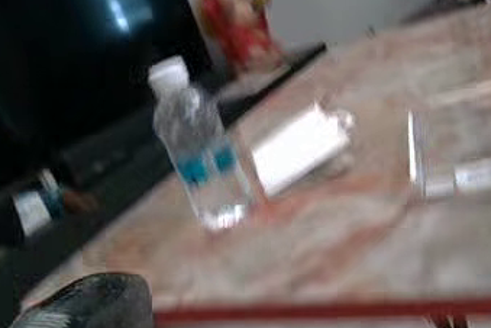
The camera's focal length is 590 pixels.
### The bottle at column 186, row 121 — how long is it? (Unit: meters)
Approximately 0.140 meters

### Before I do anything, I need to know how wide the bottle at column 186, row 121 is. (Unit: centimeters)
Approximately 4.9 centimeters

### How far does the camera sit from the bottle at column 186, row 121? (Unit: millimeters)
Approximately 463 millimeters

